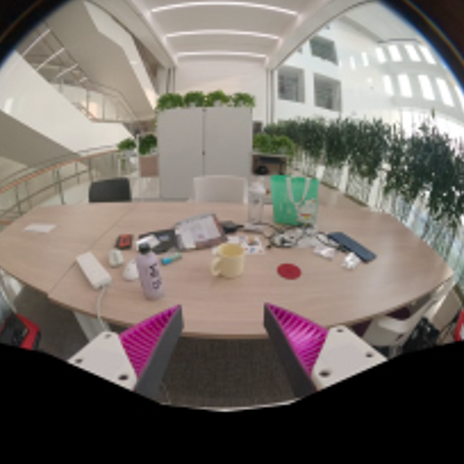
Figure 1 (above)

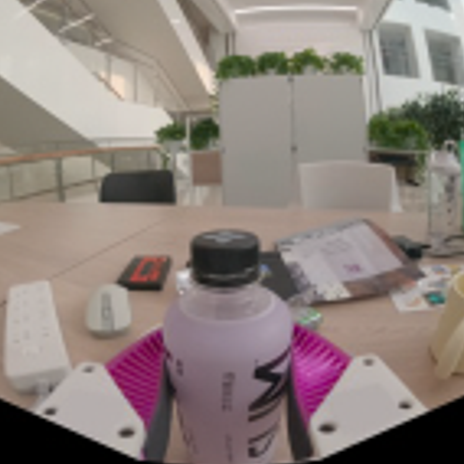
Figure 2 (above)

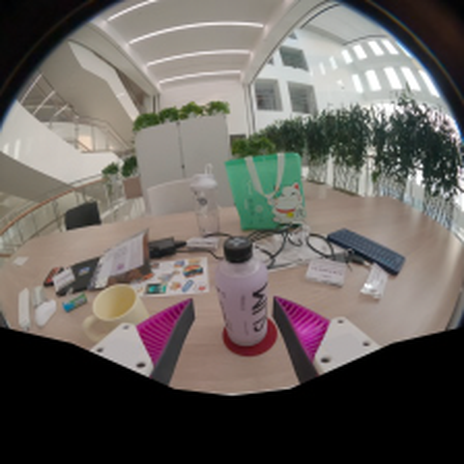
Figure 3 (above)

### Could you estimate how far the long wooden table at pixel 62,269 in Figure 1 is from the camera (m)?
Around 0.58 metres.

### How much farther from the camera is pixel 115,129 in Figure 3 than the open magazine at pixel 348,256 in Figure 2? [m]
3.92 metres.

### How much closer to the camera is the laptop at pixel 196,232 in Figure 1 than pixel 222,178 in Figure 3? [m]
1.95 metres.

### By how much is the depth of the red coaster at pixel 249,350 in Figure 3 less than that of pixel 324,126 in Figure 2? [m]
2.44 metres.

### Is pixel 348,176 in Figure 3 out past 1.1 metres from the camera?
Yep.

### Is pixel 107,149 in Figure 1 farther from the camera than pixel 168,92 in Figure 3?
Nope.

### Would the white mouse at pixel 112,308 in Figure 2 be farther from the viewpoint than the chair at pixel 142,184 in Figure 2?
Nope.

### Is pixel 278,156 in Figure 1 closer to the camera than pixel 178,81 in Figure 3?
Yep.

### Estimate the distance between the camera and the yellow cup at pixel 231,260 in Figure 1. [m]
Around 0.62 metres.

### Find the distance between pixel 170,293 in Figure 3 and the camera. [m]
Around 0.37 metres.

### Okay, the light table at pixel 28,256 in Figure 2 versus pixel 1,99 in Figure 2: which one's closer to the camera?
The light table at pixel 28,256 in Figure 2.

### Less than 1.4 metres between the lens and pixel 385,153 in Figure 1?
Nope.

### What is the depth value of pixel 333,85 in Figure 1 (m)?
Around 4.95 metres.

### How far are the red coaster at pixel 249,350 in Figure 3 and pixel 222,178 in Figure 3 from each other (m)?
Around 2.82 metres.

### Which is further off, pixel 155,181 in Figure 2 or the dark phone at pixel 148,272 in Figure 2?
Pixel 155,181 in Figure 2.

